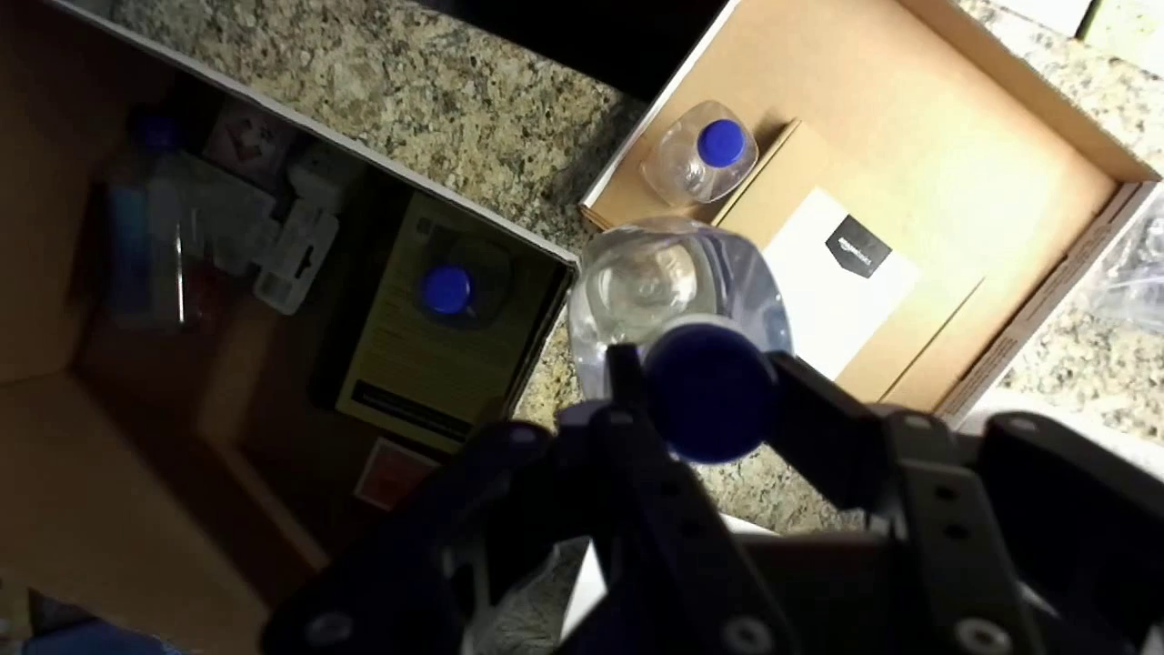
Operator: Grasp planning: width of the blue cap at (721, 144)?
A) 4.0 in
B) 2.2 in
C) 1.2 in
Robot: C) 1.2 in
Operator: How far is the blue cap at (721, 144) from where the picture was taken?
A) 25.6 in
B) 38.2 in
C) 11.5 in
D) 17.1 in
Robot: D) 17.1 in
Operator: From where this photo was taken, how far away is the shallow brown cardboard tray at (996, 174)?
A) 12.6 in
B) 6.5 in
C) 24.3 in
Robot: C) 24.3 in
